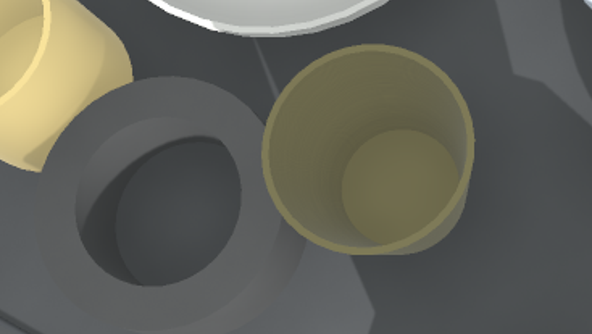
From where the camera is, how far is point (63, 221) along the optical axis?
602 millimetres

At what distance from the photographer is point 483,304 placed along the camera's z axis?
23.47 inches

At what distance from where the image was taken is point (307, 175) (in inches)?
22.93

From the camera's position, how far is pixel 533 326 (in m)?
0.59

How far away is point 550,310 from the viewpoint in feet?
1.93

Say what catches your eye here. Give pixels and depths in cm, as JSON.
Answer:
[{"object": "cup", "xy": [370, 152], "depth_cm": 62.0}]

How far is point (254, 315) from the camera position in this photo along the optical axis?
2.020ft

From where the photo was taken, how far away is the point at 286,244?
1.947 ft

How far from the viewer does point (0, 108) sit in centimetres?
57.0
